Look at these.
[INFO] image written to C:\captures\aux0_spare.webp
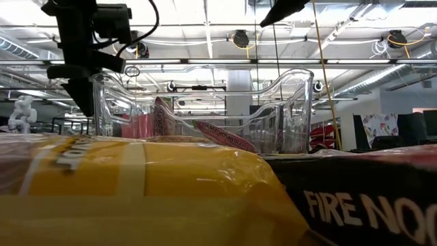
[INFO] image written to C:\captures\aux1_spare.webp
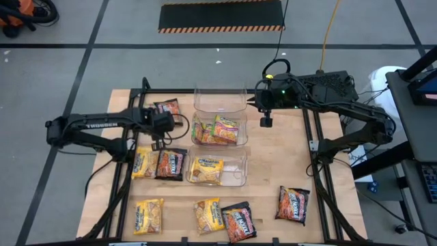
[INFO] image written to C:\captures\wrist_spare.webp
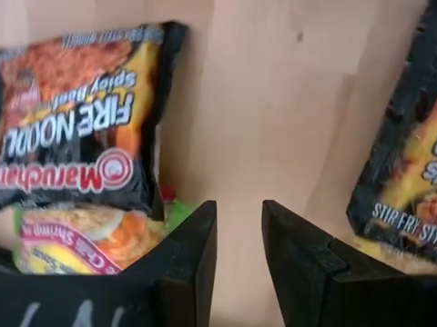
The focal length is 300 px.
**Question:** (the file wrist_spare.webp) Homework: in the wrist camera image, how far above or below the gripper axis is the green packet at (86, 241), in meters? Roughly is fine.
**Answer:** down: 0.06 m

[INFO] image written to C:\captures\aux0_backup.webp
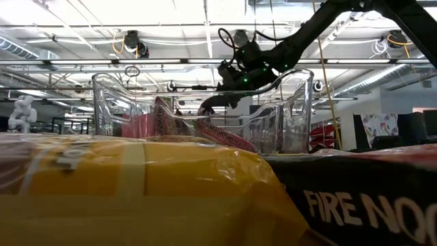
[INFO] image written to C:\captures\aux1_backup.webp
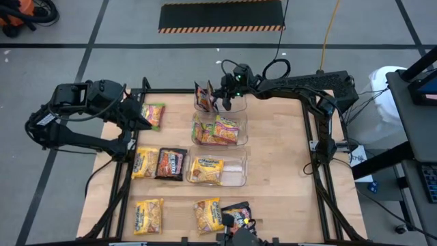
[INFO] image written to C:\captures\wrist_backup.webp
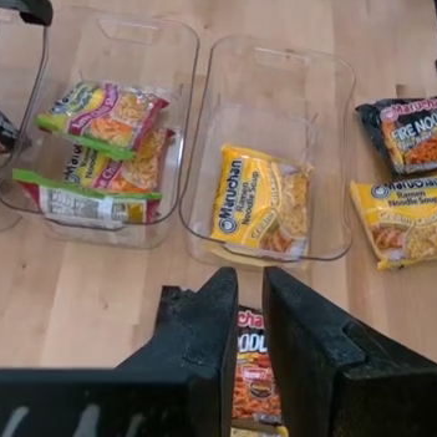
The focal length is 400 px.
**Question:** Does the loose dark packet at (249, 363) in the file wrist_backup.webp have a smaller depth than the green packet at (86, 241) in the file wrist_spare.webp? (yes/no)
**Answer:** no

